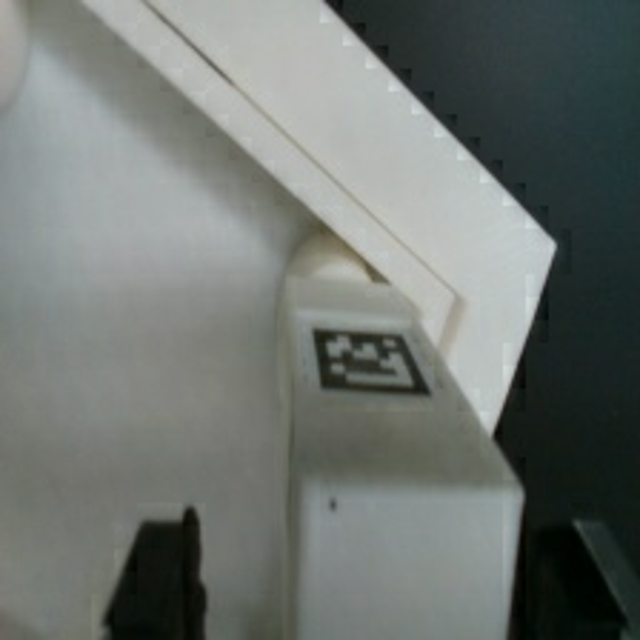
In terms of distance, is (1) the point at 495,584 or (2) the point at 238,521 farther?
(2) the point at 238,521

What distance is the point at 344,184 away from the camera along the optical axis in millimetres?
122

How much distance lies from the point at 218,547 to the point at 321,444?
114 mm

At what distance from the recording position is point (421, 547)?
6.2 centimetres

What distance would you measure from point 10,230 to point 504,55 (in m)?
0.161

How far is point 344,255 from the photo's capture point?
0.131 meters

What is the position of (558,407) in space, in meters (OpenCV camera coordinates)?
(0.091, 0.020, 0.175)

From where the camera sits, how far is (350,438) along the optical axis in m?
0.067

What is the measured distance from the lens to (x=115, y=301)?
147 mm

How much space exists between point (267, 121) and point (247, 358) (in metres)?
0.055

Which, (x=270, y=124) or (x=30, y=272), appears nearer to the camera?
(x=270, y=124)

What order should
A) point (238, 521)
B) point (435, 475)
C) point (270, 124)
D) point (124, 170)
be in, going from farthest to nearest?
1. point (238, 521)
2. point (124, 170)
3. point (270, 124)
4. point (435, 475)

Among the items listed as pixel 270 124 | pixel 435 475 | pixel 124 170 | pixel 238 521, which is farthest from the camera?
pixel 238 521

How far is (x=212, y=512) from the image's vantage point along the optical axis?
0.164 metres

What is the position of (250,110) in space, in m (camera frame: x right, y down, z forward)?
(-0.019, -0.030, 0.116)

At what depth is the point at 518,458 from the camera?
0.581 ft

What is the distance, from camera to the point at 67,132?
0.451ft

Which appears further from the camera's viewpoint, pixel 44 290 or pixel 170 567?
pixel 44 290

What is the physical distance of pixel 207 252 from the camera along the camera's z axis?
0.148m

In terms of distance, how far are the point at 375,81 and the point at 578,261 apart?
0.096 metres

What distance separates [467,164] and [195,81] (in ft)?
0.241

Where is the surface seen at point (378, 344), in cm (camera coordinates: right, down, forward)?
(1.1, 0.3, 9.6)
